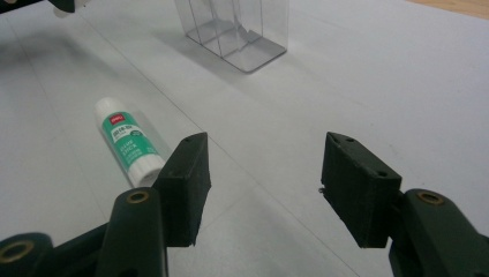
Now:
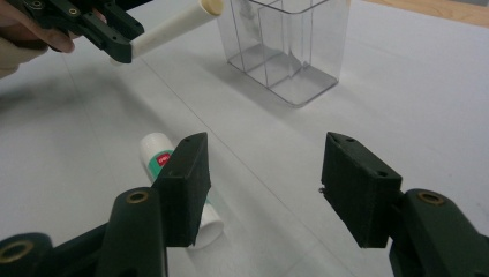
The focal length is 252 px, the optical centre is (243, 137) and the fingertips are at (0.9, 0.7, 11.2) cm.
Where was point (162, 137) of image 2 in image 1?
[116, 102]
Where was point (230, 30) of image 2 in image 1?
[184, 5]
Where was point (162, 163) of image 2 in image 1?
[114, 123]
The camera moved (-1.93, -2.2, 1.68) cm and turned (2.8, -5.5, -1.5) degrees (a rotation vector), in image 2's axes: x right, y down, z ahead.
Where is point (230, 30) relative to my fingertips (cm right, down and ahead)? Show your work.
In image 1: (184, 5)
Lens distortion: small
With the camera's turn undone = (184, 5) rotated by (-2.8, 5.5, 1.5) degrees = (213, 21)
Disparity in x = 213 - 230 = -17 px
Pixels from centre = 213 - 243 = -30 px
Depth = (focal length * move right - pixels from centre * move ahead) / disparity = (252 * (-1.93) - (-30) * 1.68) / (-17) = (-486.36 - (-50.4)) / (-17) = -435.96 / (-17) = 25.6 cm
Right of the camera ≈ -1.4 cm
Down from the camera ≈ -11.0 cm
From the fingertips = (right, down, depth) - fingertips = (-1.4, -11.0, 25.6) - (0.9, 0.7, 11.2) = (-2.3, -11.7, 14.4) cm
Between the fingers? no
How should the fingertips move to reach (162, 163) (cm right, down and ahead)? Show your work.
In image 1: (114, 123)
Lens distortion: small
With the camera's turn undone = (114, 123) rotated by (-2.8, 5.5, 1.5) degrees = (144, 133)
Disparity in y = 133 - 163 = -30 px
Pixels from centre = 133 - 137 = -4 px
Depth = (focal length * move down - pixels from centre * move ahead) / disparity = (252 * (-2.2) - (-4) * 1.68) / (-30) = (-554.4 - (-6.72)) / (-30) = -547.68 / (-30) = 18.3 cm
Right of the camera ≈ -6.0 cm
Down from the camera ≈ 1.8 cm
From the fingertips = (right, down, depth) - fingertips = (-6.0, 1.8, 18.3) - (0.9, 0.7, 11.2) = (-6.9, 1.1, 7.1) cm
Between the fingers? no
